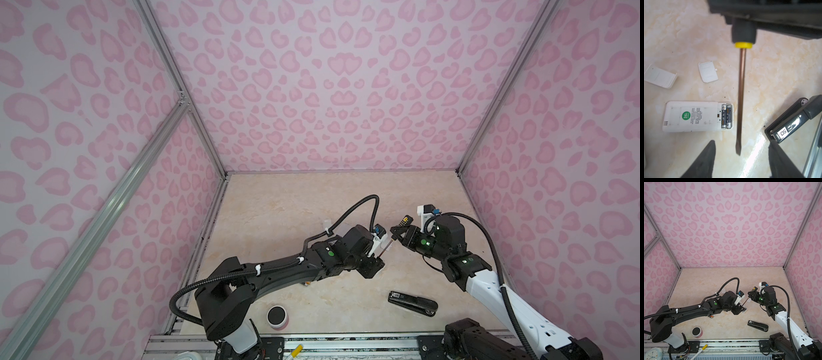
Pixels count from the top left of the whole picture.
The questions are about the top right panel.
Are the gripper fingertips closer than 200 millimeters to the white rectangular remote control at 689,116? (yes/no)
yes
